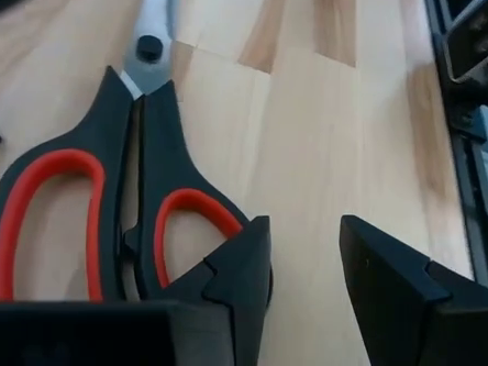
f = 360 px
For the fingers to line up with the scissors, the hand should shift 2.5 inches left.
